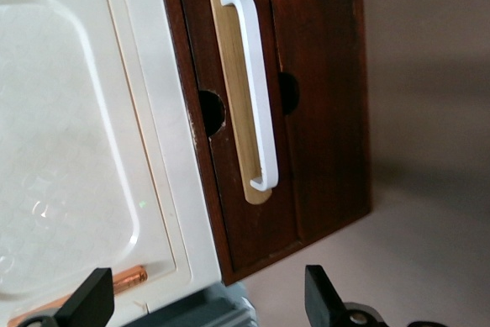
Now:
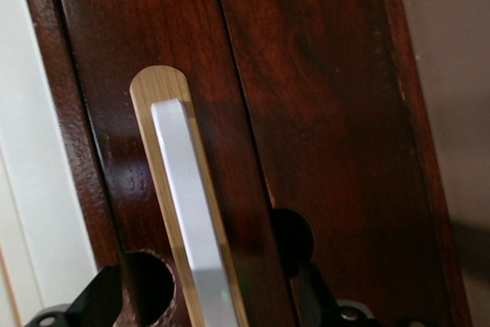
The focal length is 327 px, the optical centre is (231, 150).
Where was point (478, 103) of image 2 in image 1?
[392, 18]
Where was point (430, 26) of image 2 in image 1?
out of view
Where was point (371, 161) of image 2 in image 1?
[333, 50]
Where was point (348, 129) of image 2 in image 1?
[323, 28]
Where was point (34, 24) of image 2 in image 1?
out of view
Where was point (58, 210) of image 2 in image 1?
[161, 58]
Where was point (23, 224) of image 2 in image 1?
[139, 65]
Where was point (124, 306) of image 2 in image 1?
[197, 123]
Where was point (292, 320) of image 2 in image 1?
[286, 139]
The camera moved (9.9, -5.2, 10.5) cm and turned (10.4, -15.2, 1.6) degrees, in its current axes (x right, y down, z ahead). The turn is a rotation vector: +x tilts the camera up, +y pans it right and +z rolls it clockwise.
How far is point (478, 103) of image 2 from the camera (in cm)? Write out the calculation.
Match in image 1: (392, 18)
Lens distortion: small
Corrected for the turn = (392, 18) rotated by (-10.4, 15.2, -1.6) degrees = (500, 60)
Disparity in y = 60 - 103 = -43 px
Pixels from centre = 60 - 150 = -90 px
Depth = (focal length * move down - pixels from centre * move ahead) / disparity = (327 * (-5.2) - (-90) * 10.5) / (-43) = (-1700.4 - (-945)) / (-43) = -755.4 / (-43) = 17.6 cm
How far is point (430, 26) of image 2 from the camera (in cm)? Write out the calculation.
Match in image 1: out of view, so can't triangulate
Depth by eye ≈ 18.3 cm
